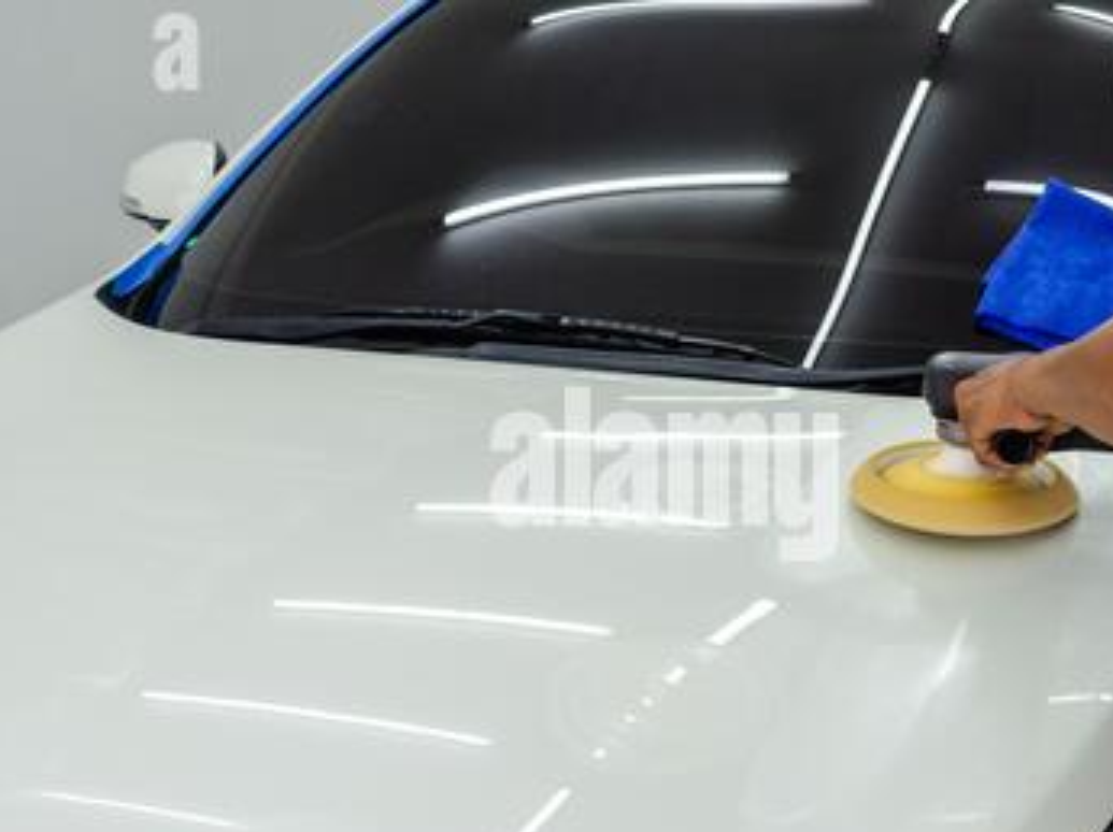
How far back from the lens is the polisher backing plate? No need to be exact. 2.0 metres.
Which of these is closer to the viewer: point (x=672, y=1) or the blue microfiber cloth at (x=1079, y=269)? The blue microfiber cloth at (x=1079, y=269).
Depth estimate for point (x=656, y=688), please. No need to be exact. 1.9 metres.
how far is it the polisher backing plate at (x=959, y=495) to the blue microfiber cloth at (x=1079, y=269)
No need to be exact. 0.3 metres.
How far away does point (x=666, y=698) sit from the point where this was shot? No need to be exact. 1.8 metres.
